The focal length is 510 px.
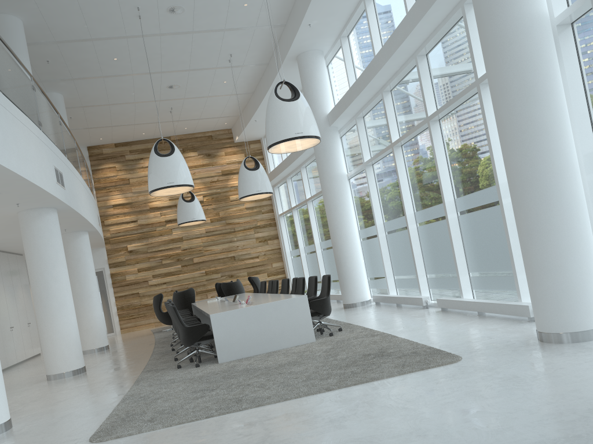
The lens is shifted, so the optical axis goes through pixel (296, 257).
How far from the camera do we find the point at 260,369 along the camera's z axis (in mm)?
6423

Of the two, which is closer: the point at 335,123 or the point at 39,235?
the point at 39,235

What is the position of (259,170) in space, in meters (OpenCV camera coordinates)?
(-0.92, -2.15, 12.63)

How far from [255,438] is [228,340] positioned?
12.4 feet

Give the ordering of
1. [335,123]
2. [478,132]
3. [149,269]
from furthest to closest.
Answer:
[149,269] → [335,123] → [478,132]

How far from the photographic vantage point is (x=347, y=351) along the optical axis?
652cm

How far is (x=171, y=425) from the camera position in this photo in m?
4.60

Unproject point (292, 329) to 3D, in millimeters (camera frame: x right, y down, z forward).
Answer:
(-57, 1089, 7787)

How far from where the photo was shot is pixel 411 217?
9897mm

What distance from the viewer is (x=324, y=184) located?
12157mm

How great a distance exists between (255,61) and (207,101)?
2.86m

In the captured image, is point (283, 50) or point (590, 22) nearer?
point (590, 22)

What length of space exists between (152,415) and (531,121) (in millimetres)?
4662

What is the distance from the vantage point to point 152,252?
1832 centimetres

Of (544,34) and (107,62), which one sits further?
(107,62)

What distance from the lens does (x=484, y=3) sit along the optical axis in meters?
5.08

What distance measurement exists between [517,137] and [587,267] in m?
1.41

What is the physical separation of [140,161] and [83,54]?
7.13 metres

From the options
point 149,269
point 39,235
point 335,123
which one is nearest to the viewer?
point 39,235

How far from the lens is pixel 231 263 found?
1887cm

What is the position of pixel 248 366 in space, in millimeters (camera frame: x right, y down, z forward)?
(-642, 1445, 6815)

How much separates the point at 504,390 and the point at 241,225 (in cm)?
1571

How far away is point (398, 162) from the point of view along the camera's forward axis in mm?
9907
